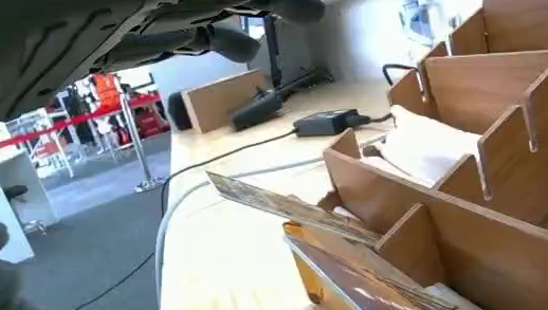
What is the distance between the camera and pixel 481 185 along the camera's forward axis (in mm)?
158

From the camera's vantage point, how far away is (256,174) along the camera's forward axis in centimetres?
62.4

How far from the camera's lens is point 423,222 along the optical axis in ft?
0.505

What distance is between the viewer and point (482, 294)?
13.9 centimetres
